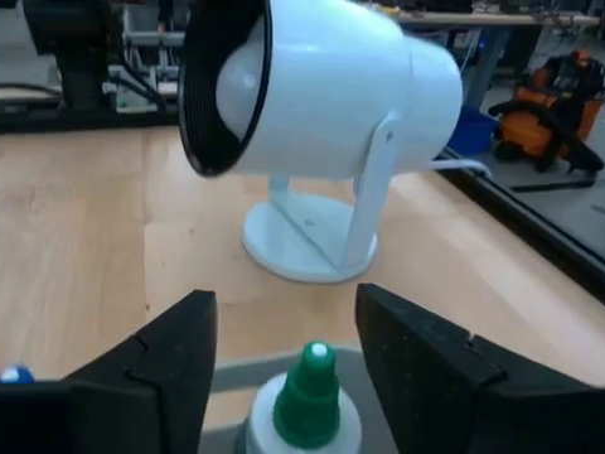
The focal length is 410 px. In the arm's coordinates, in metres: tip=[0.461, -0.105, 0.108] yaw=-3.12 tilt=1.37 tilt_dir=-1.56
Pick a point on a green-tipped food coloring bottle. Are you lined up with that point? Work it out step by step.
Green-tipped food coloring bottle: pixel (308, 386)
Spot straight below the gripper: below the image
Error right in the image ≈ 0.005 m
Error up in the image ≈ -0.017 m, after correcting for the viewing angle (in raw pixels, the point is above the landing spot)
Image right, in the arm's axes = (cos(yaw), sin(yaw)) = (cos(-3.12), sin(-3.12)) = (-1.000, -0.022)
Image up, in the arm's axes = (-sin(yaw), cos(yaw)) = (0.022, -1.000)
Move = error right × image right + error up × image up = 0.005 × (-1.000, -0.022) + (-0.017) × (0.022, -1.000) = (-0.005, 0.017) m
Goal = tip + move = (0.461, -0.105) + (-0.005, 0.017) = (0.456, -0.088) m
Length of the move = √((-0.005)² + 0.017²) = 0.018 m
Lined up (within 0.02 m)? 0.018 < 0.02, so yes
